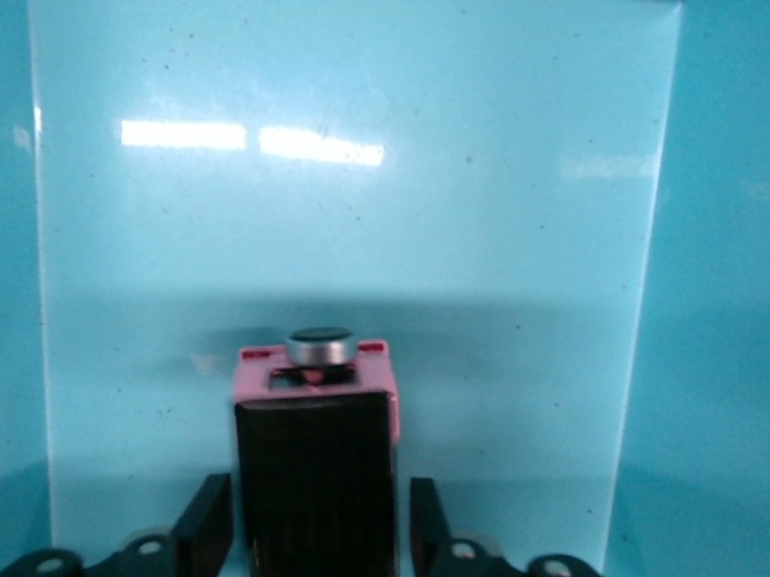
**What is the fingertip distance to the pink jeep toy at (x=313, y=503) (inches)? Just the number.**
1.3

